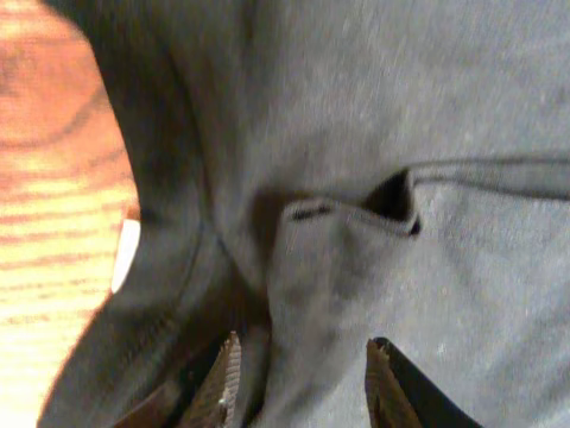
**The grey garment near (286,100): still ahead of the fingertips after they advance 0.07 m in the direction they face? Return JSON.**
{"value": false}

